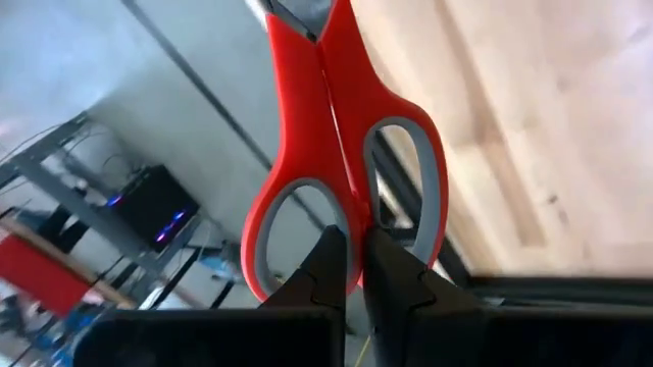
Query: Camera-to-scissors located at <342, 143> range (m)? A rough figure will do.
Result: 0.1m
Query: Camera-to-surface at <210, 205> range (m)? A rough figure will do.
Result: 2.6m
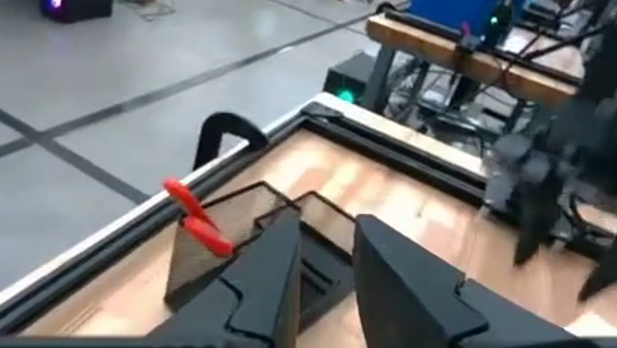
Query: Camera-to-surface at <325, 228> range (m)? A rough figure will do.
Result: 0.6m
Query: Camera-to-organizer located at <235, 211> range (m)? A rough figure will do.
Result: 0.4m
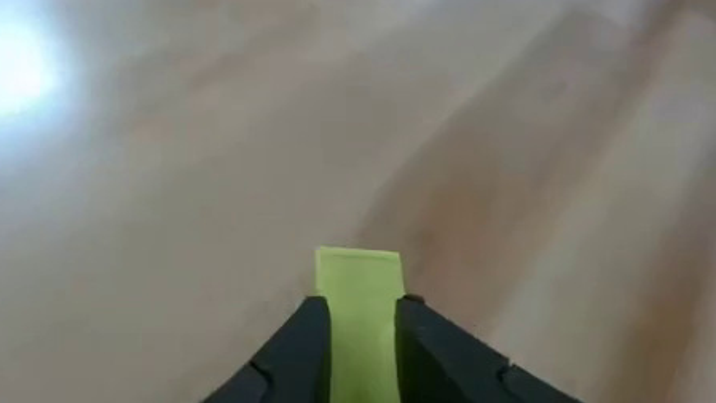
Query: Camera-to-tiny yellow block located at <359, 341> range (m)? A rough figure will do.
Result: 0.1m
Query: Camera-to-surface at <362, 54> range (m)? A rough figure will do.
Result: 0.2m
